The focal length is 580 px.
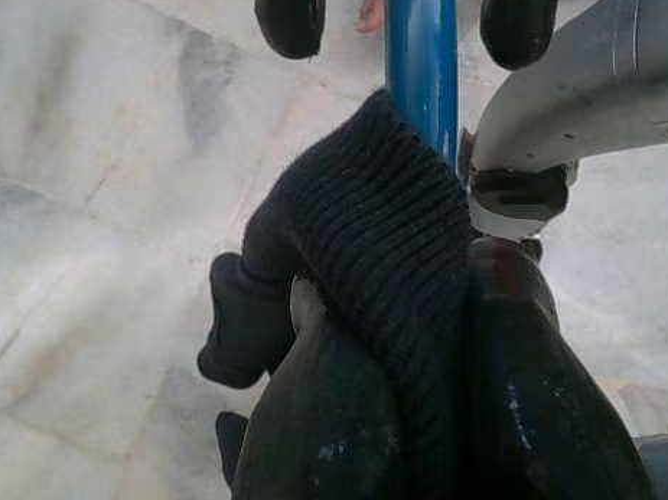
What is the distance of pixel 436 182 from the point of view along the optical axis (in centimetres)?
7.1

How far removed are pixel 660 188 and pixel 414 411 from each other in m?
0.94

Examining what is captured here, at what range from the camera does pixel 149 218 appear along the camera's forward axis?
2.623ft

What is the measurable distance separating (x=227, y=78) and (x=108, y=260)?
0.30 m

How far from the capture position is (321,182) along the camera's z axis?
7.5cm

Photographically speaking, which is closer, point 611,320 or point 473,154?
point 473,154

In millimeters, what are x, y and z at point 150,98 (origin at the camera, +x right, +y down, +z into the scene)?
(-258, -214, 831)

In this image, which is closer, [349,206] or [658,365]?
[349,206]

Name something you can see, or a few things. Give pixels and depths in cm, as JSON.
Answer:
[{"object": "blue bar", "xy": [420, 18], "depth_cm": 10.5}]

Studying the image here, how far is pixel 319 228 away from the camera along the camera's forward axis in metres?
0.07

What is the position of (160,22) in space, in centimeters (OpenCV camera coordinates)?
(-25.1, -33.1, 85.2)

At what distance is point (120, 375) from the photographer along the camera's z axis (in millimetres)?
759

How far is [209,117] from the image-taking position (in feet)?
2.72

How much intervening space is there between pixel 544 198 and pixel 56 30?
0.74 meters

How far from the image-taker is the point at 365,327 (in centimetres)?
6.4

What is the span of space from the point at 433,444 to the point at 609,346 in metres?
0.85

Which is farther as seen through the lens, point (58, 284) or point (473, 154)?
point (58, 284)

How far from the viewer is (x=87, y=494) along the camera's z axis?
2.395 feet
